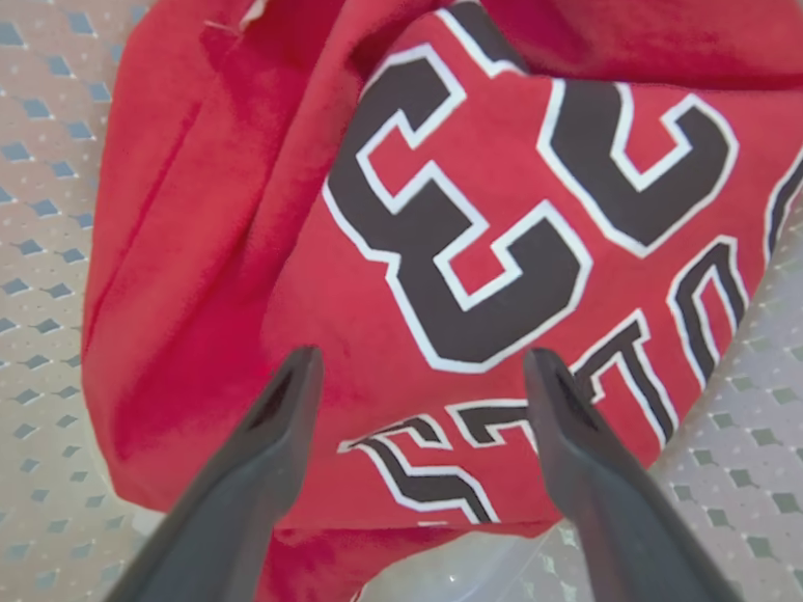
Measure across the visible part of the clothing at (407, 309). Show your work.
True size ≈ 18.3 cm
Endpoints: (85, 309), (745, 309)
Apparent size = 745 − 85 = 660 px
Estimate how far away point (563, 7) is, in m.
0.116
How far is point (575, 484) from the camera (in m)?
0.076
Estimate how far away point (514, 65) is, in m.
0.106
